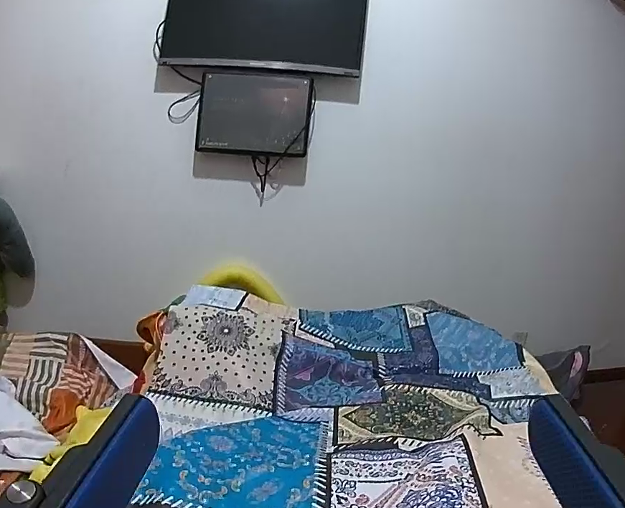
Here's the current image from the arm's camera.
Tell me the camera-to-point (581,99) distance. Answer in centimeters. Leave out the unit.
165
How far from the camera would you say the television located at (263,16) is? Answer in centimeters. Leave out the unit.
144
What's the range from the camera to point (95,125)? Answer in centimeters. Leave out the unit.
152
